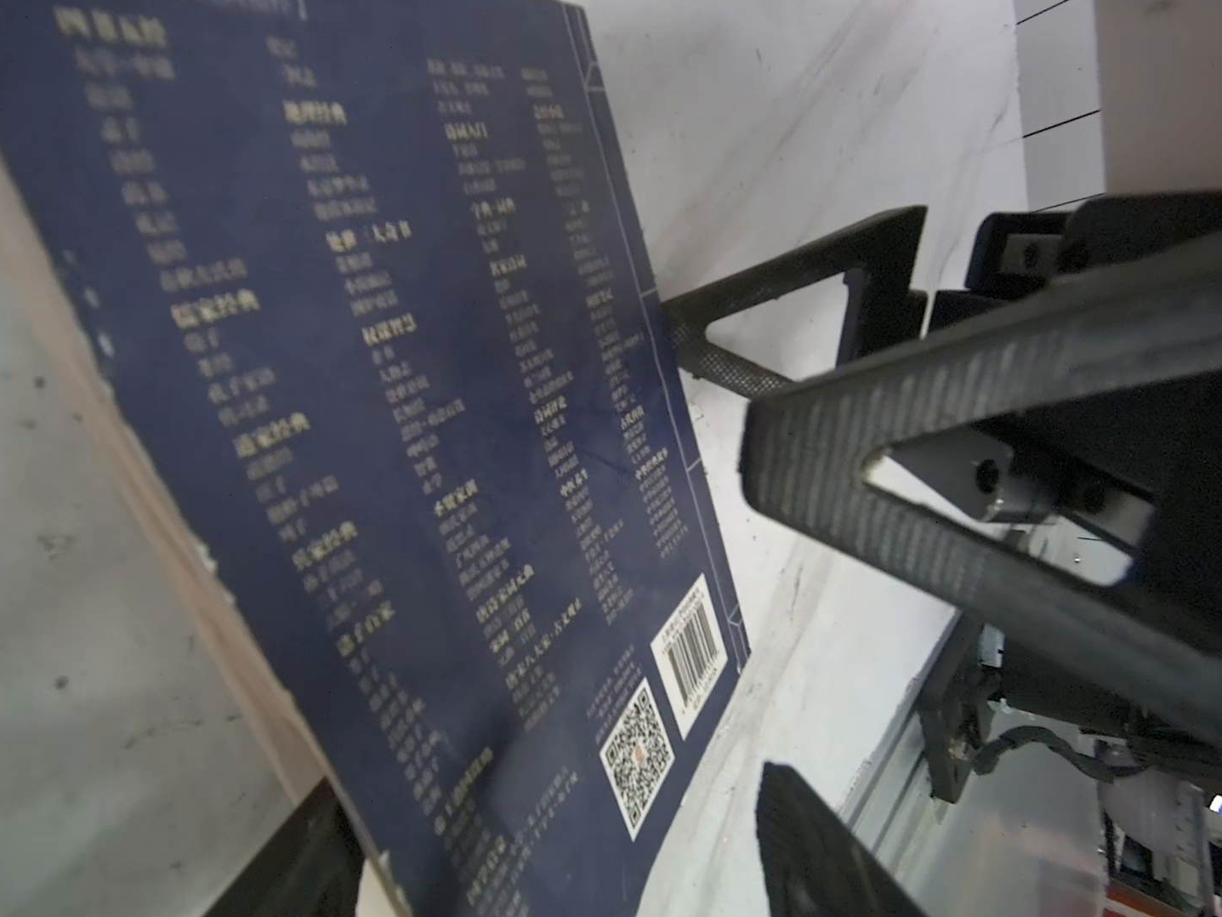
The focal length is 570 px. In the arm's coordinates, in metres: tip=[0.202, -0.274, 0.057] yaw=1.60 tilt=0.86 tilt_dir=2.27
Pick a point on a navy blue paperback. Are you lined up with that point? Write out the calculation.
Navy blue paperback: pixel (412, 395)
Spot straight below the gripper: (501, 762)
Gap right in the image: about -0.017 m
Gap up in the image: about 0.063 m
Image right, in the arm's axes = (cos(yaw), sin(yaw)) = (cos(1.60), sin(1.60)) = (-0.029, 1.000)
Image up, in the arm's axes = (-sin(yaw), cos(yaw)) = (-1.000, -0.029)
Move = gap right * image right + gap up * image up = -0.017 * (-0.029, 1.000) + 0.063 * (-1.000, -0.029) = (-0.063, -0.019) m
New position = tip + move = (0.202, -0.274) + (-0.063, -0.019) = (0.139, -0.293) m
Distance to move = sqrt((-0.063)^2 + (-0.019)^2) = 0.066 m
Lined up (within 0.02 m)? 0.066 >= 0.02, so no
